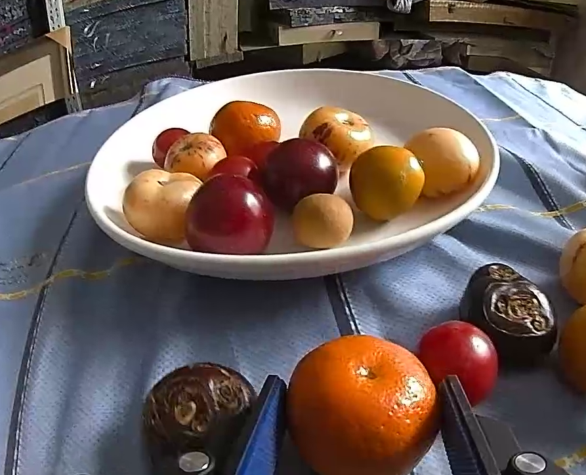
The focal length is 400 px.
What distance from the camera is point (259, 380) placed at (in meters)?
0.151

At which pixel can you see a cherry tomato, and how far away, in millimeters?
(459,356), 123 millimeters

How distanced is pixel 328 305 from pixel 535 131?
284mm

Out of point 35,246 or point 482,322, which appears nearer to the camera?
point 482,322

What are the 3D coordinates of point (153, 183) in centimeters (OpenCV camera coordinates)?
(-7.1, -2.8, 19.6)

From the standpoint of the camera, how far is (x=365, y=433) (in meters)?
0.094

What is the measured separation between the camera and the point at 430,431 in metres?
0.098

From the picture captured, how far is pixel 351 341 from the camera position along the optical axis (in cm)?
11.5

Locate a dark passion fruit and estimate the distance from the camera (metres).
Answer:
[198,406], 0.120 metres

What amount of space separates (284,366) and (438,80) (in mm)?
417

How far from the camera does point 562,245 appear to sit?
192 mm

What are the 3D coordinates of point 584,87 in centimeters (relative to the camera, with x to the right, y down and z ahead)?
(116.1, -67.6, 127.0)

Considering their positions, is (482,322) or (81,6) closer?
(482,322)

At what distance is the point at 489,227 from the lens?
20.5cm

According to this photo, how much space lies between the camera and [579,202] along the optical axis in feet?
0.731

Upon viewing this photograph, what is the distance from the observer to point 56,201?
0.280 m

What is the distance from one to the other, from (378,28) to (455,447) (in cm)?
142.4

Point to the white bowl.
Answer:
(467, 126)

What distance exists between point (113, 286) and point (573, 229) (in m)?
0.272

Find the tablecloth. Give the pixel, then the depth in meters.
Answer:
(100, 336), 0.173 meters

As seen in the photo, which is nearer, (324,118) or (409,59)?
(324,118)
